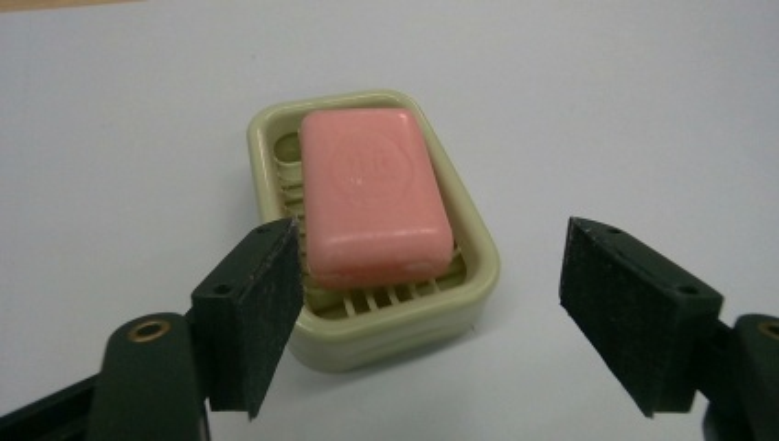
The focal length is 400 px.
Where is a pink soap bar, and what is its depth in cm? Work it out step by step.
Pixel: (379, 243)
Edge pixels: (303, 201), (439, 192)
Size in the image = √((439 − 303)² + (201 − 192)²) = 136 px
Real size ≈ 5.3 cm
Distance from the camera = focal length × real size ÷ size in the image = 400 × 5.3 ÷ 136 = 15.6 cm
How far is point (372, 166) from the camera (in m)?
0.160
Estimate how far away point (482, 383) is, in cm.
15.7
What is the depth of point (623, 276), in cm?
7.8
